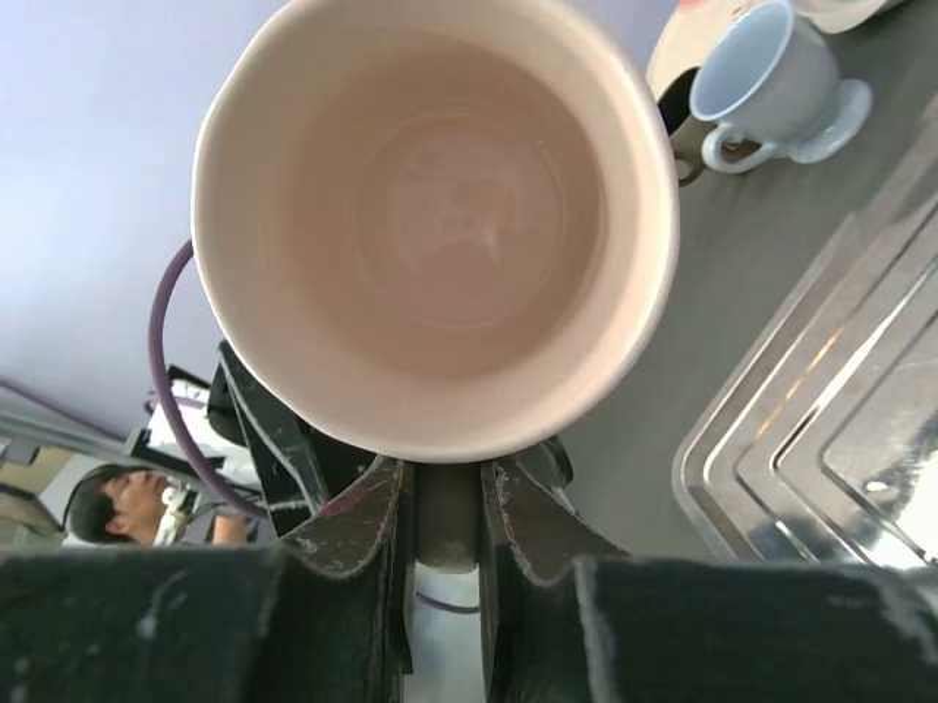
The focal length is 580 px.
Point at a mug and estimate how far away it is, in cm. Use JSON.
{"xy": [434, 189], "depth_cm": 13.9}
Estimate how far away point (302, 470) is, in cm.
20.9
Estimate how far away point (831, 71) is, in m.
0.383
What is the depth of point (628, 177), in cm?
10.8
